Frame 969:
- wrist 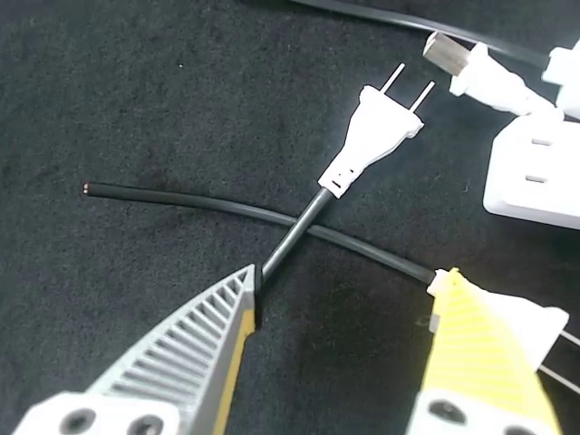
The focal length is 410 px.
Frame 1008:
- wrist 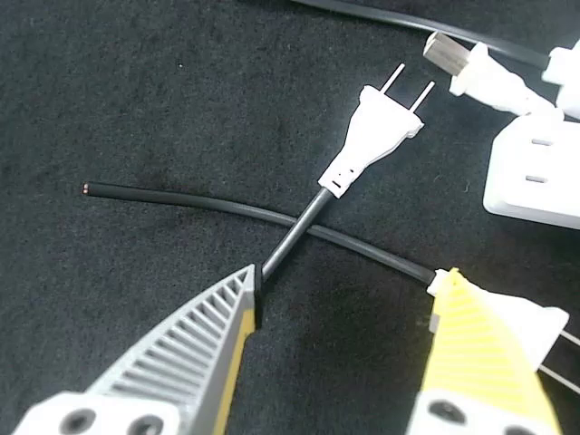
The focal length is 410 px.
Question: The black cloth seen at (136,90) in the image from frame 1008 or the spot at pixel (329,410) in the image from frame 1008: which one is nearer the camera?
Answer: The spot at pixel (329,410) in the image from frame 1008.

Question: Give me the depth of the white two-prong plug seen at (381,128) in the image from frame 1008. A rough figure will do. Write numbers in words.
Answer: Fourteen centimetres.

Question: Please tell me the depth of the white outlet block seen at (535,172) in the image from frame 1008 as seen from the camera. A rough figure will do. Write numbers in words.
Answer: Twelve centimetres.

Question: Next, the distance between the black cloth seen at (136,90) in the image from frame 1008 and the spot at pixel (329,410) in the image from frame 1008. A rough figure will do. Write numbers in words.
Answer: Fourteen centimetres.

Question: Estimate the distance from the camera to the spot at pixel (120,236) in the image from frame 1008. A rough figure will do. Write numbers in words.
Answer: Sixteen centimetres.

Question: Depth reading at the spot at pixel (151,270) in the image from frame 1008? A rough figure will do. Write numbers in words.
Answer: Sixteen centimetres.

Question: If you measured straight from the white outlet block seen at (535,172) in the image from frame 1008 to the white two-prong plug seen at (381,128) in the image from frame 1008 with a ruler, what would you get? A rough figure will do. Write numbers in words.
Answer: Five centimetres.

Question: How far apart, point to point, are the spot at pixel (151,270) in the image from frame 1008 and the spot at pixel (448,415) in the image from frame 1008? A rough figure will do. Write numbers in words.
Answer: Twelve centimetres.

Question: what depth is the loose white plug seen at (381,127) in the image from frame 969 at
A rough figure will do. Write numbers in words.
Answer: Fourteen centimetres.

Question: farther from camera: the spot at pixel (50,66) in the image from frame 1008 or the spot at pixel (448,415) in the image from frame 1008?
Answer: The spot at pixel (50,66) in the image from frame 1008.

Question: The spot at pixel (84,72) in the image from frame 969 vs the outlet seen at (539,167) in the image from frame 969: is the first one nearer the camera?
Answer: Nope.

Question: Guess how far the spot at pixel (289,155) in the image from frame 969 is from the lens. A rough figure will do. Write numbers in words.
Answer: Sixteen centimetres.

